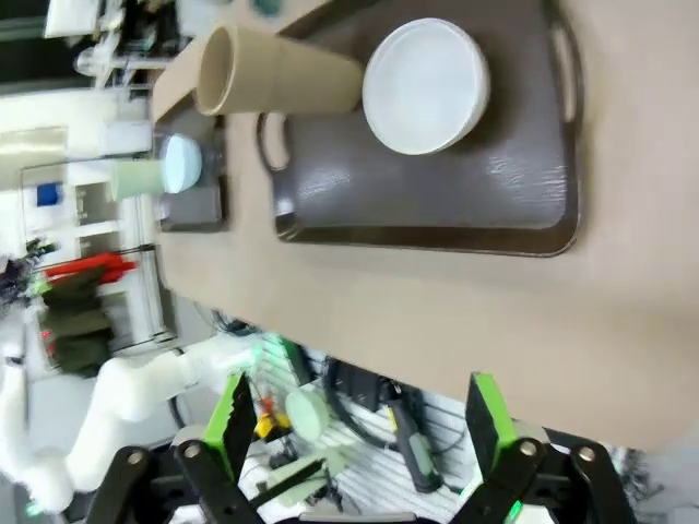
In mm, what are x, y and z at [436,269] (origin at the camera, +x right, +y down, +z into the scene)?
(85, -1, 385)

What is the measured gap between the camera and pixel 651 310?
0.784 ft

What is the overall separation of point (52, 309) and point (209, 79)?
13.647 feet

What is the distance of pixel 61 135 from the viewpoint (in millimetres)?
3242

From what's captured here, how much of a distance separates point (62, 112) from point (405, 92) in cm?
448.6

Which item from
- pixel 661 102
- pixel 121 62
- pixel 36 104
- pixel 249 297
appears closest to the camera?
pixel 661 102

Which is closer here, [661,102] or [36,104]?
[661,102]

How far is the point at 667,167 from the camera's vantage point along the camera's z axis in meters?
0.21

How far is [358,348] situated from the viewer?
49.1cm

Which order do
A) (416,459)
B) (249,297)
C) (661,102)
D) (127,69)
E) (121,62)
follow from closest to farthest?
(661,102) < (416,459) < (249,297) < (121,62) < (127,69)

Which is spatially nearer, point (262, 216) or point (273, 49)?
point (273, 49)

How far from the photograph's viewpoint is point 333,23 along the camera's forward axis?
41.5cm

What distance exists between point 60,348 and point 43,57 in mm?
3149

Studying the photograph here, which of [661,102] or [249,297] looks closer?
[661,102]

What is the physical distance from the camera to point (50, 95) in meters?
3.05

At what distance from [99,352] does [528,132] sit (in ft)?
14.23

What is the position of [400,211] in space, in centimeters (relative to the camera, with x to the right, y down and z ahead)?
(5.1, -6.0, 40.0)

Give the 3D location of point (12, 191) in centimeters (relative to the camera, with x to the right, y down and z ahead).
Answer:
(-352.2, -82.1, 297.8)

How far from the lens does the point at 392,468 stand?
0.71 m

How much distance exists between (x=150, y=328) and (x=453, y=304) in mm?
4548

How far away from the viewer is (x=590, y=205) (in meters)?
0.27

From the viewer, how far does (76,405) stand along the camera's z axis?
10.936ft

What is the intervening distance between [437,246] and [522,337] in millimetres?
113
